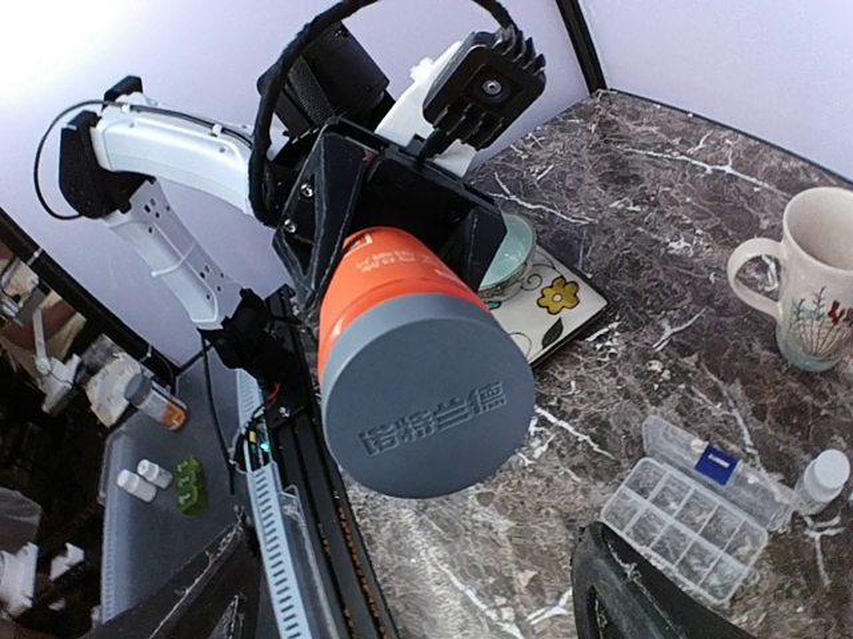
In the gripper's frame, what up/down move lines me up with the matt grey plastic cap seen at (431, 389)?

up: 3.0 centimeters

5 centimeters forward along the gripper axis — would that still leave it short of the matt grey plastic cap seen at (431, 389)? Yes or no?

no

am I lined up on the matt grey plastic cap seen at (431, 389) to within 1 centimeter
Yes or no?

no

